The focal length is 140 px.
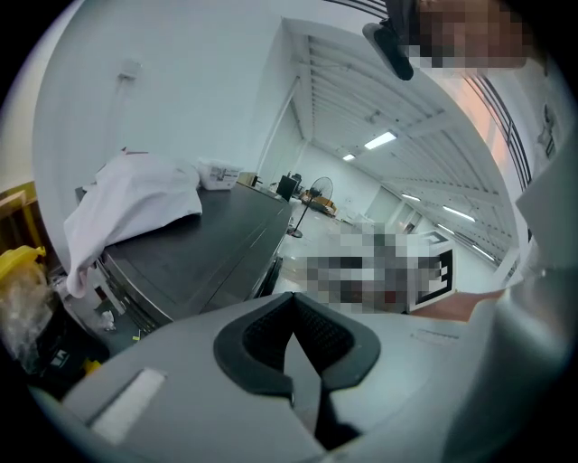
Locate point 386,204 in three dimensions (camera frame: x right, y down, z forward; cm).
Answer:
(403.0, -97.7, 503.1)

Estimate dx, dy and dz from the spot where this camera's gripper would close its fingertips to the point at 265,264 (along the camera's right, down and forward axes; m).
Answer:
(-0.053, 0.011, 0.123)

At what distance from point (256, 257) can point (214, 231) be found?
0.333 feet

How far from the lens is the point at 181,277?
14.0 cm

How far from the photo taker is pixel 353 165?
4837mm

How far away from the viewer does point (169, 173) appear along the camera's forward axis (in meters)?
0.186

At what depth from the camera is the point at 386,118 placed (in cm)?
171.5

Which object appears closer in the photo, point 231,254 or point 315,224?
point 231,254

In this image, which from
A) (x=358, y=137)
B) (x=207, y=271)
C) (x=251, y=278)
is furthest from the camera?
(x=358, y=137)

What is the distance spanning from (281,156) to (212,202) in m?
3.476

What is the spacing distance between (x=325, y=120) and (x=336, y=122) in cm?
34.2

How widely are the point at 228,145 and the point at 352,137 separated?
347.1cm

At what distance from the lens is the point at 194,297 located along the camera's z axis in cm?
12.9

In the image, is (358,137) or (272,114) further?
(358,137)

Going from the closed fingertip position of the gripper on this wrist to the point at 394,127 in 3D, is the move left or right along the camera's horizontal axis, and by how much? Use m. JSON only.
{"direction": "right", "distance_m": 1.859}

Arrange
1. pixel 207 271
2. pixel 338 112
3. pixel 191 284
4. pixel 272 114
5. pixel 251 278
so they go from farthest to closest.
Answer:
1. pixel 338 112
2. pixel 272 114
3. pixel 251 278
4. pixel 207 271
5. pixel 191 284

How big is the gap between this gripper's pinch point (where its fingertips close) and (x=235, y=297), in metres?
0.097

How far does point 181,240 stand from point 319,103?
358.5cm

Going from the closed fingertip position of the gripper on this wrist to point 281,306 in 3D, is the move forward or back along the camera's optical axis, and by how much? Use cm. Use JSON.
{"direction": "back", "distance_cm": 2.0}

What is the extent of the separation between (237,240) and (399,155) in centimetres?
406.5

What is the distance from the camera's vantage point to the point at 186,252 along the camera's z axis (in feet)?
0.572

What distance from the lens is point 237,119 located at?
1.007 meters

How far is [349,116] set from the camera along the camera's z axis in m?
2.282

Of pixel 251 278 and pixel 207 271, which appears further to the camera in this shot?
pixel 251 278

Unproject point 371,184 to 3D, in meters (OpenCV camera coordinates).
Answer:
(3.223, -1.768, 4.888)

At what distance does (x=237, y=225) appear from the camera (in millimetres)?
300

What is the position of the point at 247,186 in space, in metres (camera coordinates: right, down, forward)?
(-0.206, -0.192, 0.603)
